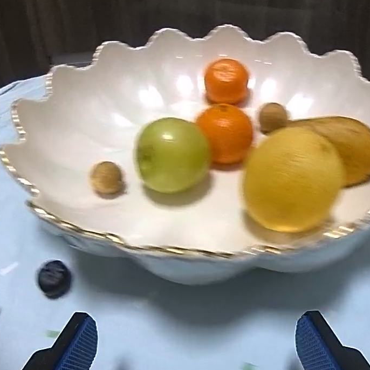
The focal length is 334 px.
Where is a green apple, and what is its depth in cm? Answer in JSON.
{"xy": [172, 155], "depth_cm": 19.0}
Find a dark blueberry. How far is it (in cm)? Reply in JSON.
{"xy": [54, 277], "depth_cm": 17.4}
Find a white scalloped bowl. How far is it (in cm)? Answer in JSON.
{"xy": [78, 147], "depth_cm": 24.0}
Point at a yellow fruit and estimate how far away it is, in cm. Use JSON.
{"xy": [291, 187], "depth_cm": 15.5}
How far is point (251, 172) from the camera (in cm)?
17.1
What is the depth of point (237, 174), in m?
0.23
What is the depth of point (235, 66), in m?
0.28
